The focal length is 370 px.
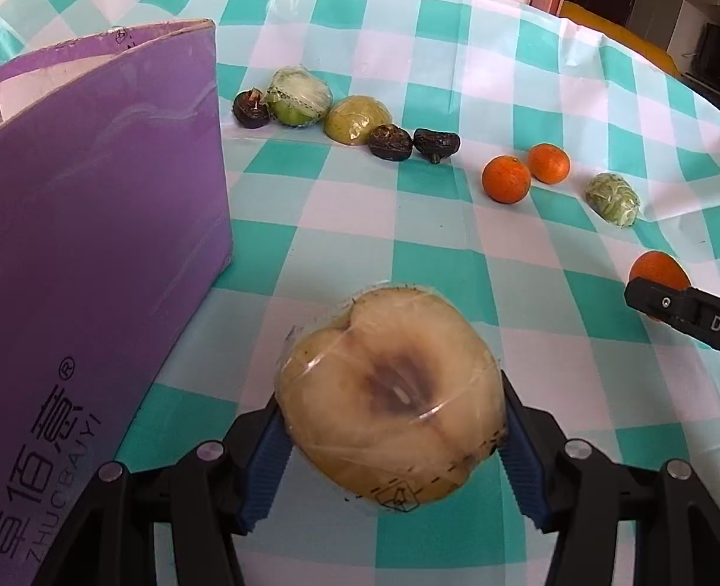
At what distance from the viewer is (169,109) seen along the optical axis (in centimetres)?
9.6

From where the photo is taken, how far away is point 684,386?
0.501 feet

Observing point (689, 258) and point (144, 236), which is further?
point (689, 258)

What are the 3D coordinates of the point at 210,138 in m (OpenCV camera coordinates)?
(-0.061, -0.061, 0.130)

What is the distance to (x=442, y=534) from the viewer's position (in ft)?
0.349

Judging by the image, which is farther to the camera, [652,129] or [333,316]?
[652,129]

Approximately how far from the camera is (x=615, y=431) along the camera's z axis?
13.5 centimetres

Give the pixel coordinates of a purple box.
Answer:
(59, 254)

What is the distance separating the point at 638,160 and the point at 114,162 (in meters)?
0.453

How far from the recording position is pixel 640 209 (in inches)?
11.72

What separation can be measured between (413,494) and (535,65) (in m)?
0.419

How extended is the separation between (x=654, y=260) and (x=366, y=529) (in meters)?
0.207

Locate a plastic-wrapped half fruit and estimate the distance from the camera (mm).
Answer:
(389, 397), 90 mm

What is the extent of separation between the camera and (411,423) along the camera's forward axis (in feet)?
0.283

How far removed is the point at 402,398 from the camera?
0.294 feet

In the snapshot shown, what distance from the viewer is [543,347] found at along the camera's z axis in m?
0.167

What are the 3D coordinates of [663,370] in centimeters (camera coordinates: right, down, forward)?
(18.1, 4.9, 16.1)

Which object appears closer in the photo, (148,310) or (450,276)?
(148,310)

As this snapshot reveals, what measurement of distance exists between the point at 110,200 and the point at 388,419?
96 mm
